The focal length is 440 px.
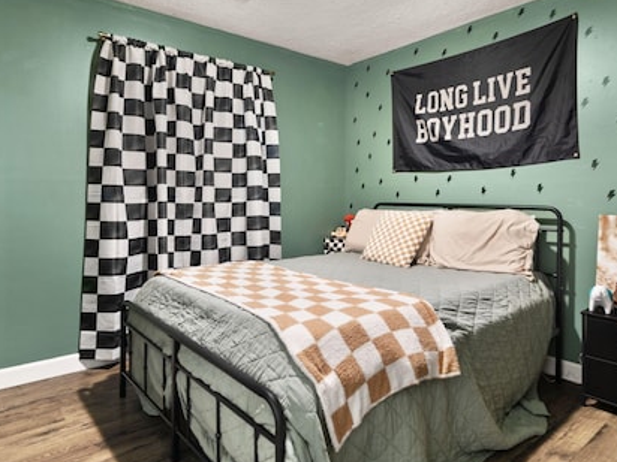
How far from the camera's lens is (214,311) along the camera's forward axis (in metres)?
1.81

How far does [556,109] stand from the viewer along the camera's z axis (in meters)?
2.67

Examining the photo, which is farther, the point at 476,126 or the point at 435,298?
the point at 476,126

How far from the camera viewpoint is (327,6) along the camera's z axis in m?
2.88

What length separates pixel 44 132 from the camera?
8.98 feet

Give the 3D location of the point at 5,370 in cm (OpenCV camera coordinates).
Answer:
(-177, 81, 271)

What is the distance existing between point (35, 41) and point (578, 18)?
10.9 feet

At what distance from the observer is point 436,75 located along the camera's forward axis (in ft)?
10.9

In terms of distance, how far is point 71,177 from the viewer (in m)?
2.85

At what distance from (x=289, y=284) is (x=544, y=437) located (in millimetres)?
1381

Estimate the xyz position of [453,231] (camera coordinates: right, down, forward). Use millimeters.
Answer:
(948, -5, 2817)

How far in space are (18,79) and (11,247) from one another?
100 centimetres

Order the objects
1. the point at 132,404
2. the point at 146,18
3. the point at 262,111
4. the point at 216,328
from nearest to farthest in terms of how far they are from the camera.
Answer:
the point at 216,328
the point at 132,404
the point at 146,18
the point at 262,111

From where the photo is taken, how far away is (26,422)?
90.6 inches

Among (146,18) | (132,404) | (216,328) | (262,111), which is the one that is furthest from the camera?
(262,111)

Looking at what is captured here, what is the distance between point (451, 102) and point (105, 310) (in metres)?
2.83

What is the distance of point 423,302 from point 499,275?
0.87 meters

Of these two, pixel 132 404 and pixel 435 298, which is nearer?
pixel 435 298

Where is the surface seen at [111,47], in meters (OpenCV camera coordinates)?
(-1.29, -1.21, 2.85)

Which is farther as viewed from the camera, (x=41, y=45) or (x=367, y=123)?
(x=367, y=123)

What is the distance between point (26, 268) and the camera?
9.04 ft

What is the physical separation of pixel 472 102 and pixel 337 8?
118 centimetres

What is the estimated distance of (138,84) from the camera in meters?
2.93
